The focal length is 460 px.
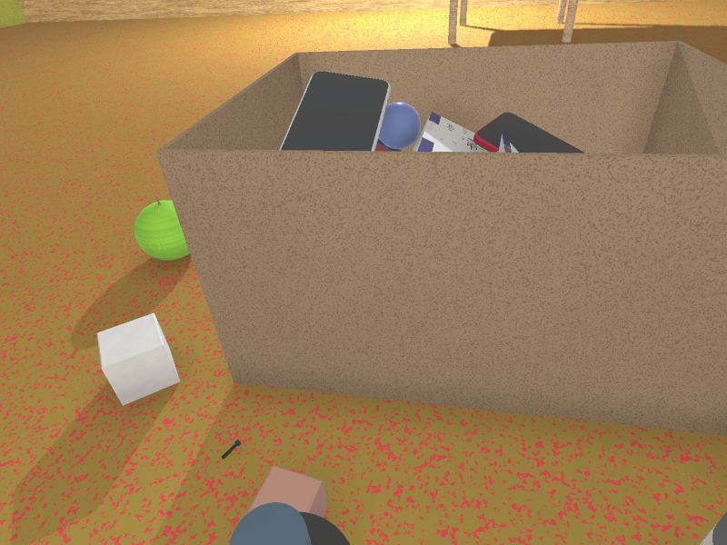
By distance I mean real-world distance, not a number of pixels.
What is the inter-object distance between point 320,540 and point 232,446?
7.37 inches

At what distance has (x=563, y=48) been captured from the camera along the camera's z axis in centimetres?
47.4

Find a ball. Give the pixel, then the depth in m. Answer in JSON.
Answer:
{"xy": [400, 125], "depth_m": 0.419}

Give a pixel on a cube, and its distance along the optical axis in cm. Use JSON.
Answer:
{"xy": [136, 359], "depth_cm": 38.9}

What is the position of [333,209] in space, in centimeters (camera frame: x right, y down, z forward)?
(-1.9, -4.0, 29.2)

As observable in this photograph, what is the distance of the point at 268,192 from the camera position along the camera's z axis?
29.3 cm

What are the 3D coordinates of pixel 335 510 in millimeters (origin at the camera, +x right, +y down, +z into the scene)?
(-19, 166, 321)

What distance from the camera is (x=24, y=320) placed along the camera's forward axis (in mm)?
512

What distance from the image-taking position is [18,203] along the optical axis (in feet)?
2.51

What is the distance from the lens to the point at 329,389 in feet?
1.31

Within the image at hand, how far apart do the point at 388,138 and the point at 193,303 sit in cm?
28.3

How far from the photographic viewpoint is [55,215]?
71.8cm

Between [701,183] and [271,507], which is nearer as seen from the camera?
[271,507]

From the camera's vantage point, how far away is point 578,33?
1.65 m

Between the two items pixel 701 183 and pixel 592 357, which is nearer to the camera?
pixel 701 183

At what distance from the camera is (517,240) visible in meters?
0.28

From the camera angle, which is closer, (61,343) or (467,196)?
(467,196)

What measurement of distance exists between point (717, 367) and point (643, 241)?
121 mm

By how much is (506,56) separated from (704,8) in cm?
208.6
